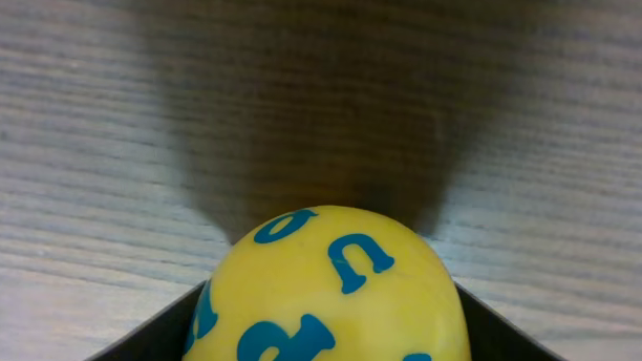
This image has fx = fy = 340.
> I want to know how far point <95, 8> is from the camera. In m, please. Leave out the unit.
0.071
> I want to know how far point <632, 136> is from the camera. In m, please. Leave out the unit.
0.083
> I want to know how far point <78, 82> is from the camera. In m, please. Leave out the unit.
0.080
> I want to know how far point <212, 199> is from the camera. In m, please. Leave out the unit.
0.099
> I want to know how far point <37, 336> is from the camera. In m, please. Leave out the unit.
0.141
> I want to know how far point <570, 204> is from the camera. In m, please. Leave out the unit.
0.095
